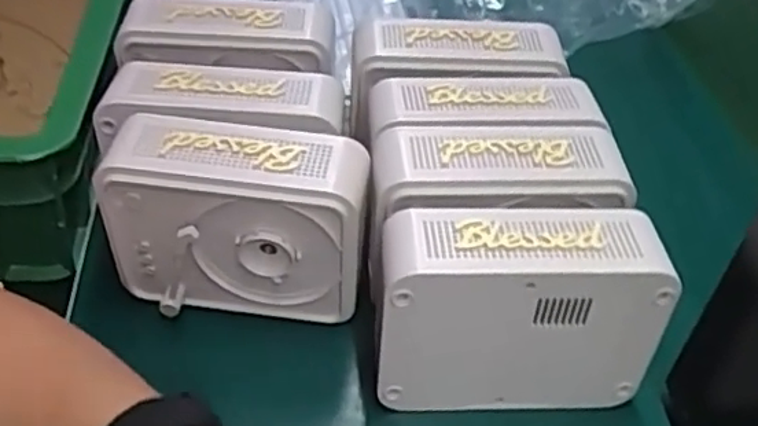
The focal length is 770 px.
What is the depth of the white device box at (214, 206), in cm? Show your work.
Edges: (94, 190), (367, 190)
Real span: about 13.8 cm
Span in pixels = 367 - 94 = 273 px
Depth = focal length * real span / span in pixels = 770 * 13.8 / 273 = 38.9 cm
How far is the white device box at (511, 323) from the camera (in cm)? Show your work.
Edges: (382, 310), (674, 310)
Real span: about 13.7 cm
Span in pixels = 674 - 382 = 292 px
Depth = focal length * real span / span in pixels = 770 * 13.7 / 292 = 36.1 cm
